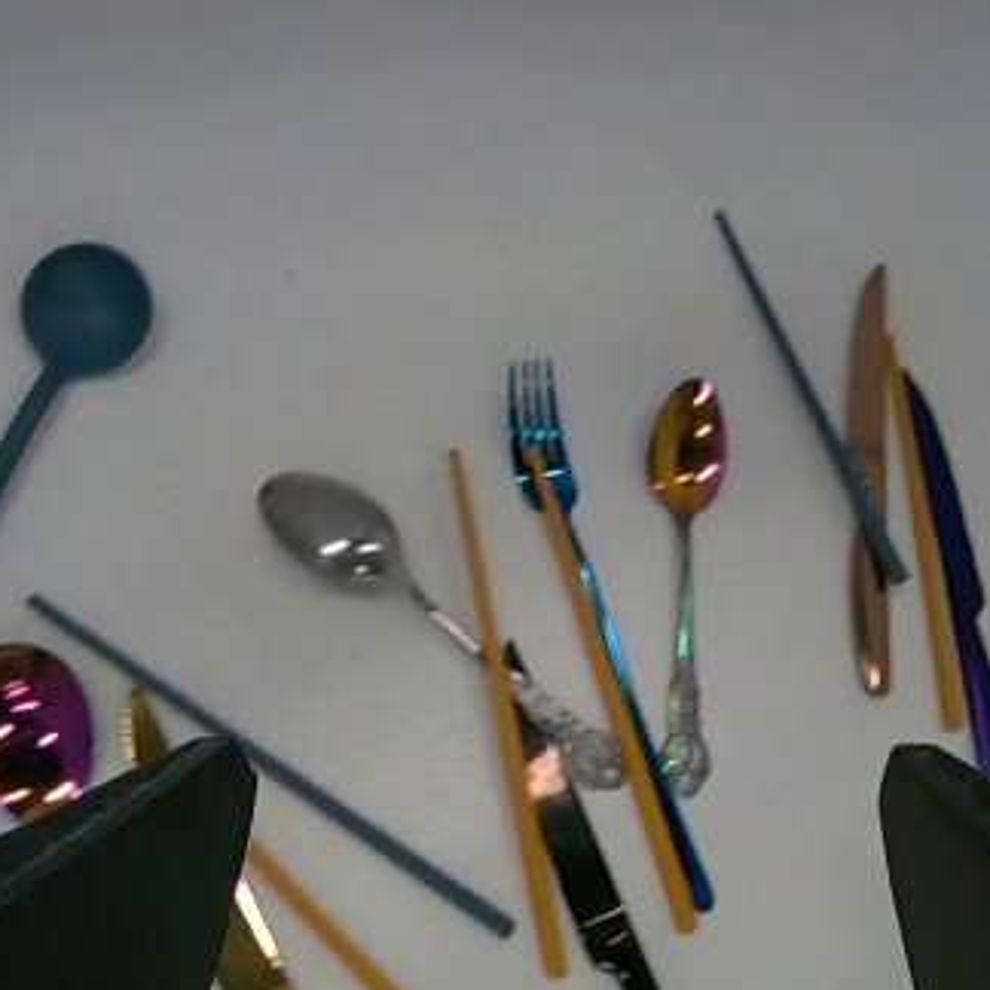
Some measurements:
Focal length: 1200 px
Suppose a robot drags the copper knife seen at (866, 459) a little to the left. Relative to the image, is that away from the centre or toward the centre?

Toward the centre

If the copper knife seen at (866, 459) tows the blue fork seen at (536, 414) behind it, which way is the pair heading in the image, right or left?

Right

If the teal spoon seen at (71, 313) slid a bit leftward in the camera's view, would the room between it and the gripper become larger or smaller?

Larger

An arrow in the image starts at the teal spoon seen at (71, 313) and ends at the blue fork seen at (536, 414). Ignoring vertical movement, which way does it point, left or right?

Right

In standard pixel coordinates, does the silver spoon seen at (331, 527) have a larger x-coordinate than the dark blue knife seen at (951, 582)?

No

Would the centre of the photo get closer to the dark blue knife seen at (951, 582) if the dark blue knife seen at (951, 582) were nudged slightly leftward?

Yes

